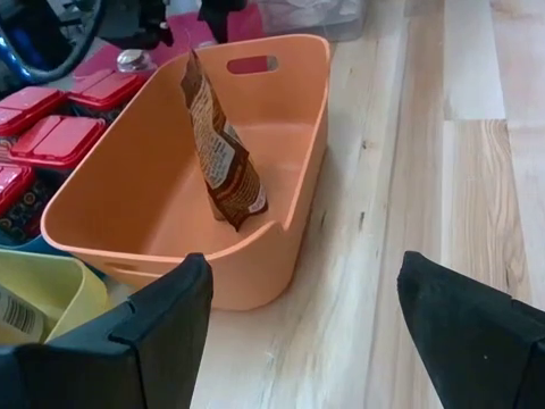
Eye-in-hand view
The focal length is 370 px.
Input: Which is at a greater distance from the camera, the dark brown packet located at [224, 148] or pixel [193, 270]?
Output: the dark brown packet located at [224, 148]
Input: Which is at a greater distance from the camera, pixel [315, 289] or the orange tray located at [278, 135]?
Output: the orange tray located at [278, 135]
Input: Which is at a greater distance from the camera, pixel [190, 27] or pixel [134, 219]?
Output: pixel [190, 27]
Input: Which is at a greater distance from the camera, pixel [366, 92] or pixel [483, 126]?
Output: pixel [366, 92]
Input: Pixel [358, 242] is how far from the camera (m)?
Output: 0.258 m
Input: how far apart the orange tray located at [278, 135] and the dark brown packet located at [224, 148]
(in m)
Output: 0.111 m
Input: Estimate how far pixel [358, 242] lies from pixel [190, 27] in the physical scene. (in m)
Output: 0.331 m
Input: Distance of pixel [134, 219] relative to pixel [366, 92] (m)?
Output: 0.254 m
